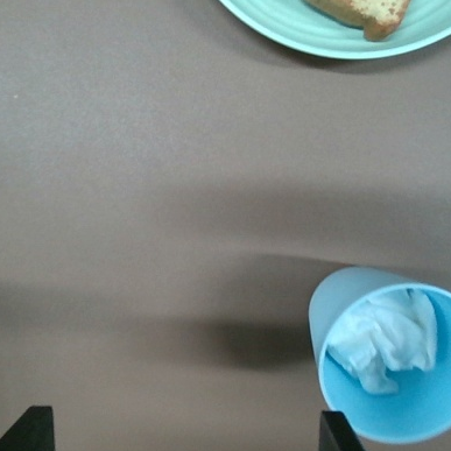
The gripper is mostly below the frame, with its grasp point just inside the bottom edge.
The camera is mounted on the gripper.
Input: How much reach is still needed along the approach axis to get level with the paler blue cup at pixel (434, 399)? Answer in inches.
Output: 2.4
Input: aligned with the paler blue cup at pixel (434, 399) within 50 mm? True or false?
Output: False.
